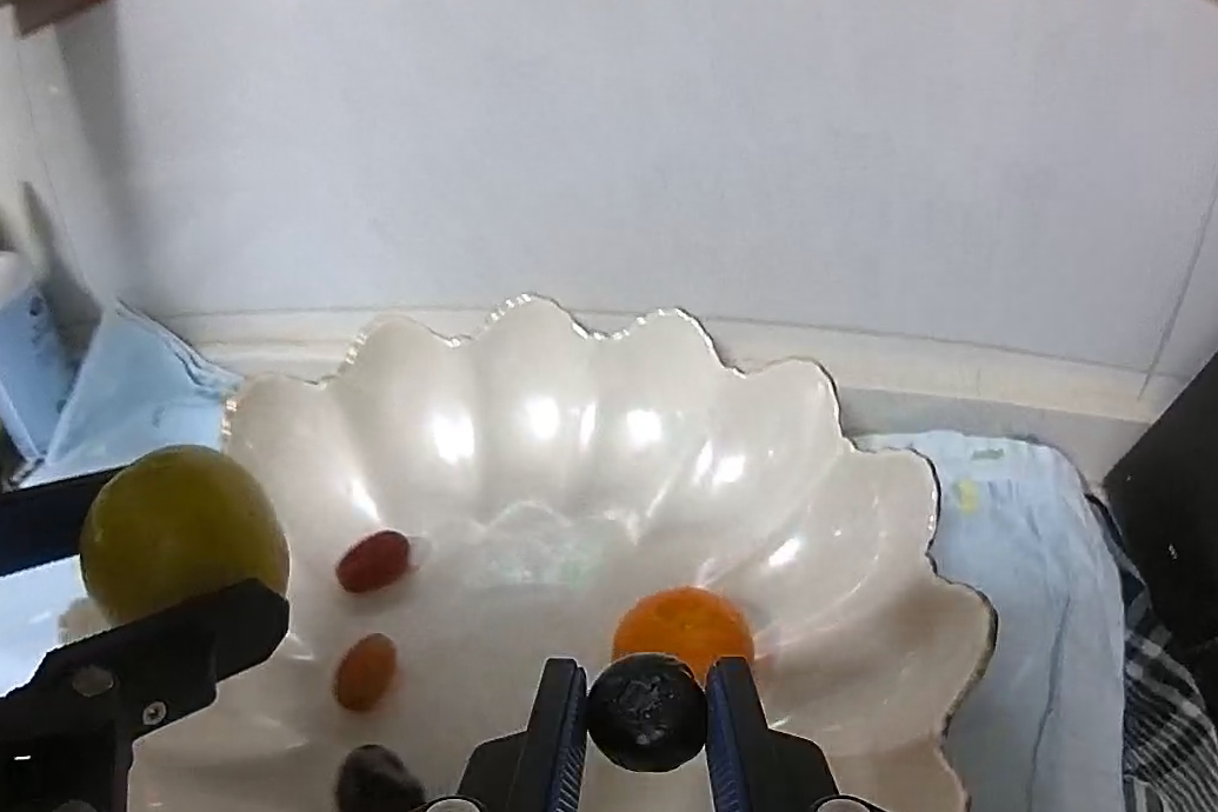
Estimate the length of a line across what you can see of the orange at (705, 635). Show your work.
True span: about 4.1 cm
Opposite edges: (624, 615), (754, 648)
Span in pixels = sqrt((754 - 624)^2 + (648 - 615)^2) = 134 px
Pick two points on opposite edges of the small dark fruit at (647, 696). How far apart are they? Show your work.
True span: about 2.0 cm
Opposite edges: (647, 653), (647, 772)
Span in pixels = 772 - 653 = 119 px
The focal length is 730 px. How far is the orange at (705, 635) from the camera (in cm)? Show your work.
Depth = focal length * true span / span in pixels = 730 * 4.1 / 134 = 22.3 cm
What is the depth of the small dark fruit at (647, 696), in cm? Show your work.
Depth = focal length * true span / span in pixels = 730 * 2.0 / 119 = 12.3 cm
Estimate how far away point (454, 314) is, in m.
0.323
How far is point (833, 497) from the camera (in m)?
0.245
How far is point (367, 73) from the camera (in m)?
0.244
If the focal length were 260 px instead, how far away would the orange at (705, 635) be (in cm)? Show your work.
Depth = focal length * true span / span in pixels = 260 * 4.1 / 134 = 8.0 cm
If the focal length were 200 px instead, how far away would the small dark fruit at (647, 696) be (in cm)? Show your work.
Depth = focal length * true span / span in pixels = 200 * 2.0 / 119 = 3.4 cm
